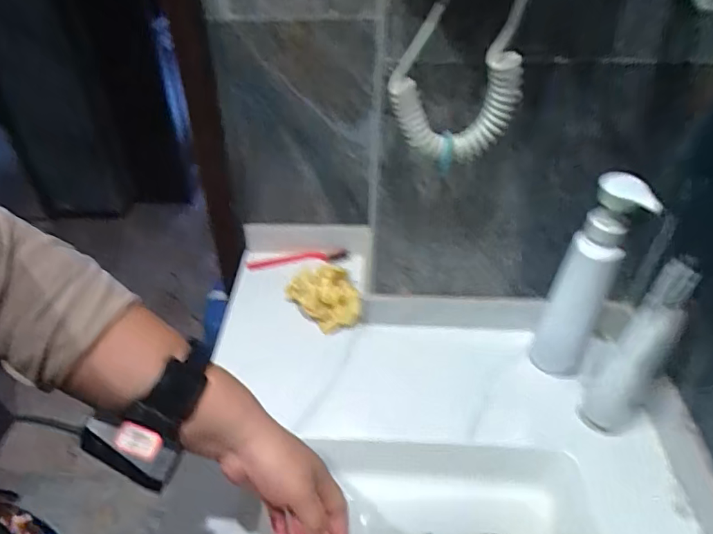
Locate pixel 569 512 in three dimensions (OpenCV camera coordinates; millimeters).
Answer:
(237, 274, 566)

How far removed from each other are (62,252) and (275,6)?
40.8 centimetres

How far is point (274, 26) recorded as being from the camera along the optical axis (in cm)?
64.7

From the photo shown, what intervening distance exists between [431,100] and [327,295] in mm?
322

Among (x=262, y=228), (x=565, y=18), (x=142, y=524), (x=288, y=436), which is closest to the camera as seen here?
(x=288, y=436)

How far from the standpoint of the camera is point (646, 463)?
55.0 cm

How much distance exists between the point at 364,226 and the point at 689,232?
456 millimetres

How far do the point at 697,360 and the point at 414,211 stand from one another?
0.327m

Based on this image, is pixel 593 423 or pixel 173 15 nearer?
pixel 593 423

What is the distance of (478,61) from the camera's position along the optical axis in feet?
1.655

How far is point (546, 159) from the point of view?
1.914 ft

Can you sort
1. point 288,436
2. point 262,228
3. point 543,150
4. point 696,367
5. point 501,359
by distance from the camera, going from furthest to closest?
1. point 262,228
2. point 501,359
3. point 543,150
4. point 696,367
5. point 288,436

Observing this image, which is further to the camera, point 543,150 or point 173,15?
point 173,15

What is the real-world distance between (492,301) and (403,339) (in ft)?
0.425

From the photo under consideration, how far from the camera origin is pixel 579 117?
554mm

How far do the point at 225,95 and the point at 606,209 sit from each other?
507 millimetres

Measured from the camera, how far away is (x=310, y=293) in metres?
0.706

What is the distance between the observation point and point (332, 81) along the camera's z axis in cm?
67.3

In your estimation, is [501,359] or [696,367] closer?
[696,367]

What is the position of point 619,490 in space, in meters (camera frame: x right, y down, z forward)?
(0.281, 0.240, 0.548)

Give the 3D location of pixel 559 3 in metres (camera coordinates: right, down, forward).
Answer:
(0.167, -0.216, 0.444)

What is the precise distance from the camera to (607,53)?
50.0 cm

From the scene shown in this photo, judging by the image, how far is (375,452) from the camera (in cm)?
58.2
